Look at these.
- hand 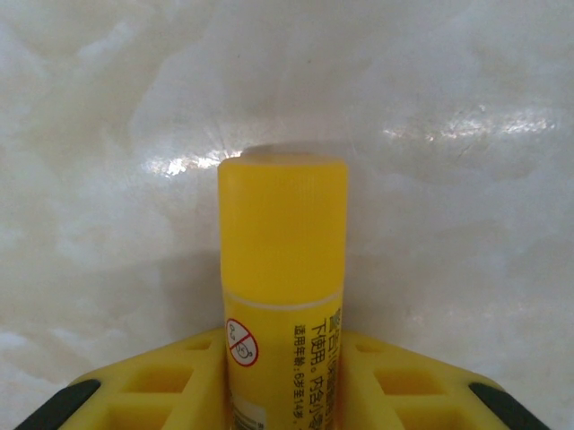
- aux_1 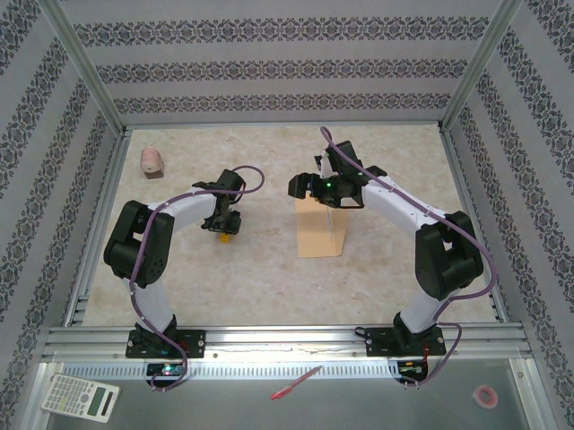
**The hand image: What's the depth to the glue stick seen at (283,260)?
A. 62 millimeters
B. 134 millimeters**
A

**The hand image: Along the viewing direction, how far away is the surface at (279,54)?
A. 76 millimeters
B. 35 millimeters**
A

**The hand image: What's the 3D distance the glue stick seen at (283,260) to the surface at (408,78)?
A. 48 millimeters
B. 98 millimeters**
A

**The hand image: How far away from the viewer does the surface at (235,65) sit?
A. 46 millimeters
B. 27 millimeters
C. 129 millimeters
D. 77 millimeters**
D

